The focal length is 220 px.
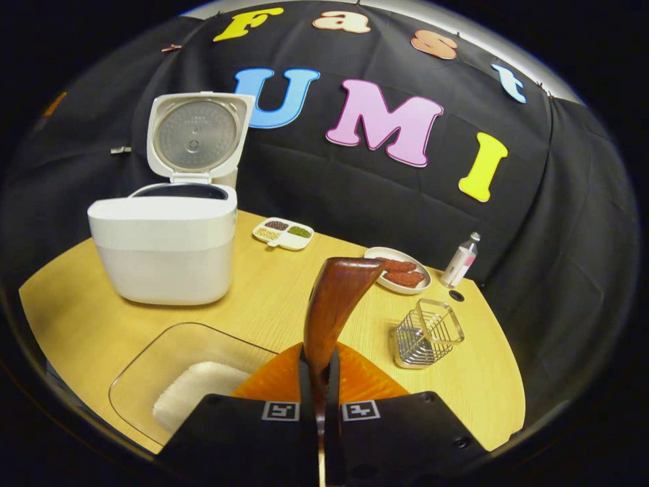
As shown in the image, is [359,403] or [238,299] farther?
[238,299]

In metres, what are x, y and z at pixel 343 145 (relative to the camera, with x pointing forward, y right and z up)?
(0.656, 0.064, 0.370)

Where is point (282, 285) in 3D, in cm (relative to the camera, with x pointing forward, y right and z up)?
(41.7, -8.4, -9.5)

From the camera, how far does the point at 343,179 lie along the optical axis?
2.322ft

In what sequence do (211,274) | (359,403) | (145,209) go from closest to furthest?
(359,403), (145,209), (211,274)

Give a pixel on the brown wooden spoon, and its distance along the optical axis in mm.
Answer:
(335,297), 103 mm

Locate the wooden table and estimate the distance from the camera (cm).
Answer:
[262, 304], 35.1 cm

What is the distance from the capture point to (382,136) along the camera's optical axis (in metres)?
0.624

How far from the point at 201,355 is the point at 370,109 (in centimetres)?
83.3

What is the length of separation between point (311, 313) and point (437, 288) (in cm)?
57.1

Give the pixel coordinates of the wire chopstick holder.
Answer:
[424, 331]

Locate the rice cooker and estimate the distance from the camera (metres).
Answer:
(164, 250), 0.213 metres

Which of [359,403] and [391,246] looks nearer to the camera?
[359,403]

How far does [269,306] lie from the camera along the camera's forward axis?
0.352 meters

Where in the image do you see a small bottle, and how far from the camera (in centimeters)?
(460,260), 53.7 centimeters

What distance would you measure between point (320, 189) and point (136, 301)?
65.6cm

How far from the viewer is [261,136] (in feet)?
2.181

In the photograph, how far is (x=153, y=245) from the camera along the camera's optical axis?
20.4 centimetres

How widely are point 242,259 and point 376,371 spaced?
0.432 meters

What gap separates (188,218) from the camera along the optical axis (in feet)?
0.703

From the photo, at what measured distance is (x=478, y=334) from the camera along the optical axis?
1.259 ft

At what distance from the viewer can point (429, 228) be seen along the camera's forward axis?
28.91 inches
